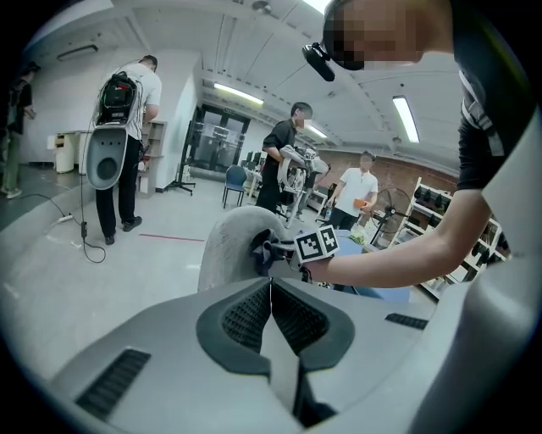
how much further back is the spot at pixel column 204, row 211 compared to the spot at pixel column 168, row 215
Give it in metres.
0.49 metres
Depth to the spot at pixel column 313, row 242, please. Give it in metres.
0.28 metres
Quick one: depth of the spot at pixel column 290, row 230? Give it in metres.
2.42 metres
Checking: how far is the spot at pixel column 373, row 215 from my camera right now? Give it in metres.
2.91 metres
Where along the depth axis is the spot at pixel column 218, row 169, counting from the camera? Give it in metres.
4.78 metres
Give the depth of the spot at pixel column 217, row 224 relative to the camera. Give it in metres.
0.27 metres
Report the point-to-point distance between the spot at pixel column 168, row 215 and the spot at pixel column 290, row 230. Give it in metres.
2.04 metres
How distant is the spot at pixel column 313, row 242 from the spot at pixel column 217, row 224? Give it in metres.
0.22 metres
